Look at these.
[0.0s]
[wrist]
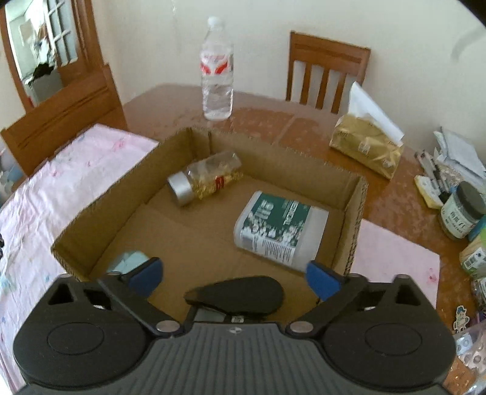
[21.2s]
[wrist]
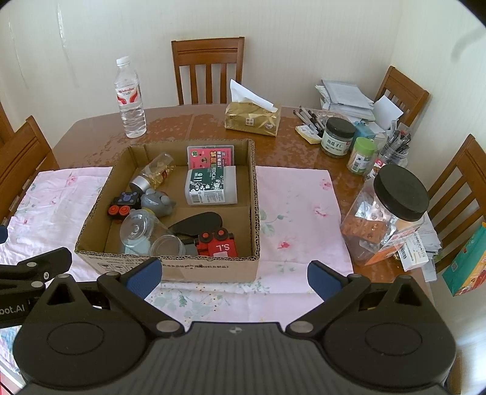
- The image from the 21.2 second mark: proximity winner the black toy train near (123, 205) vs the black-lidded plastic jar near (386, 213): The black-lidded plastic jar
